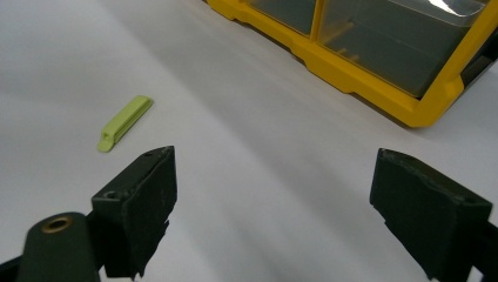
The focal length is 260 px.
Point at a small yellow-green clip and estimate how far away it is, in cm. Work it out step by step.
Position in the image: (116, 127)
Edges: (97, 148), (147, 98)
Apparent size = √((147 − 97)² + (148 − 98)²) = 71 px
True size ≈ 6.4 cm
Depth = focal length × true size ÷ apparent size = 260 × 6.4 ÷ 71 = 23.4 cm
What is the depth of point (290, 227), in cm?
17.5
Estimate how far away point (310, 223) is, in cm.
17.6
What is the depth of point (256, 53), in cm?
30.3
